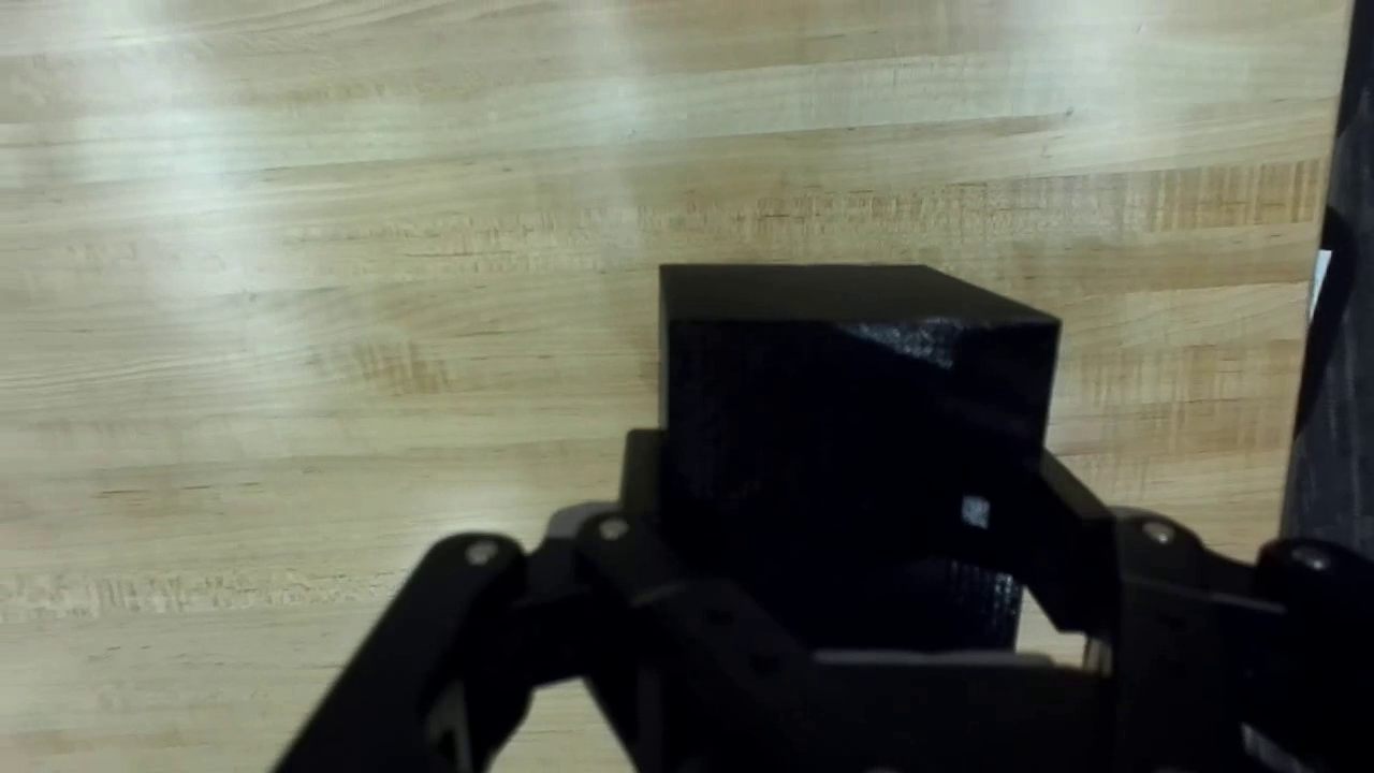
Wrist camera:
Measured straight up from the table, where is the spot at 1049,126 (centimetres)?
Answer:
0.0 centimetres.
